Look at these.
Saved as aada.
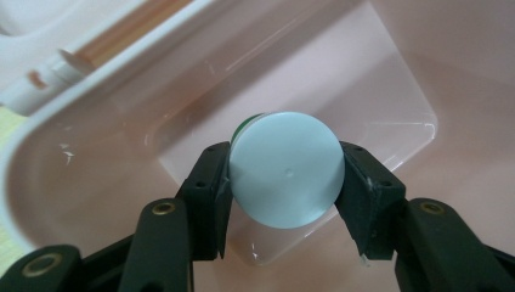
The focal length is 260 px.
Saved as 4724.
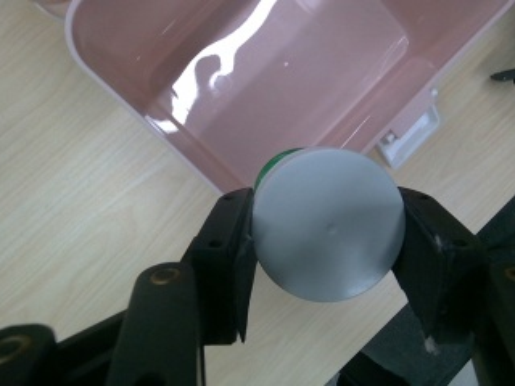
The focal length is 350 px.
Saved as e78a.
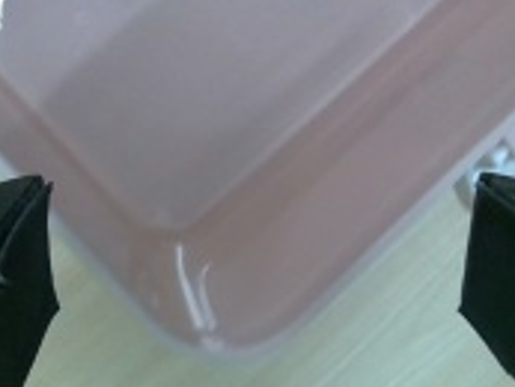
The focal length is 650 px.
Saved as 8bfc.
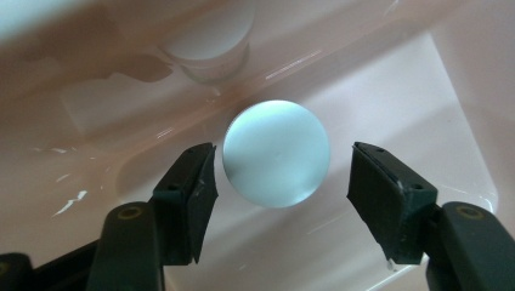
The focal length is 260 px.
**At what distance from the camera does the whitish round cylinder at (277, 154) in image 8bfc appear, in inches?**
4

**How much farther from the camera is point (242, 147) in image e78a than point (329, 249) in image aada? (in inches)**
3

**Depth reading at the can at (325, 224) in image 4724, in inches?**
3

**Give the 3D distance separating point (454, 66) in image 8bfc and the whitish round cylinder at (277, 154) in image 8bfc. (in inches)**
5

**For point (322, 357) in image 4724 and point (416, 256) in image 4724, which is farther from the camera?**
point (322, 357) in image 4724

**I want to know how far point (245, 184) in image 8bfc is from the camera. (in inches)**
3

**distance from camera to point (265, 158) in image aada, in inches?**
4

